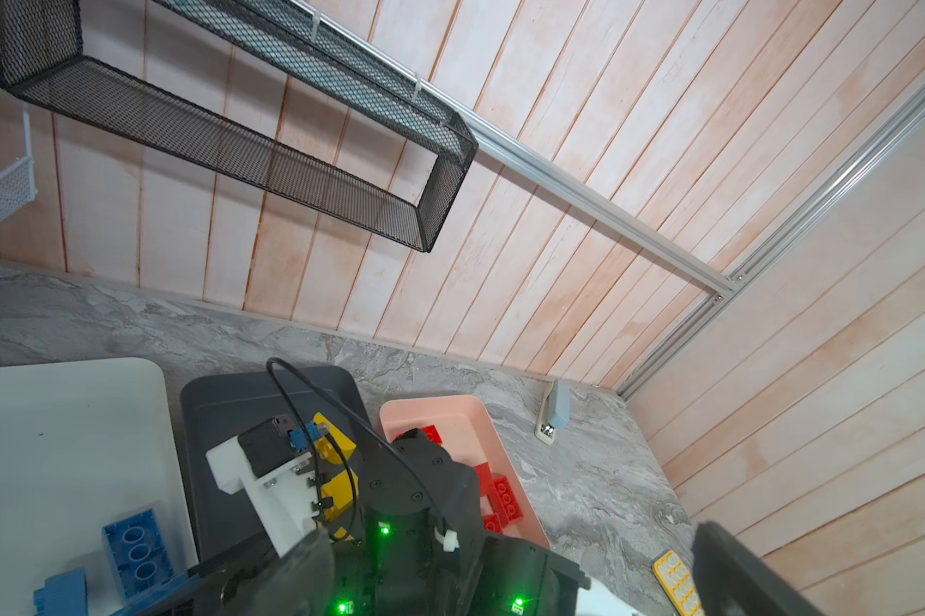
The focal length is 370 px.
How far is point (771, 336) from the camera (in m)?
0.806
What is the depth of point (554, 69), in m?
0.500
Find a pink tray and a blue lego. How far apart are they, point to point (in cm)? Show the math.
Pink tray: pixel (459, 416), depth ≈ 63.8 cm
Blue lego: pixel (139, 559), depth ≈ 30.8 cm
Gap in the image plane ≈ 22.7 cm
Depth gap = 63.8 - 30.8 = 33.0 cm
Straight-line distance = √(gap in the image plane² + depth gap²) = √(22.7² + 33.0²) = 40.1 cm
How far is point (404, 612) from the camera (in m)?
0.230
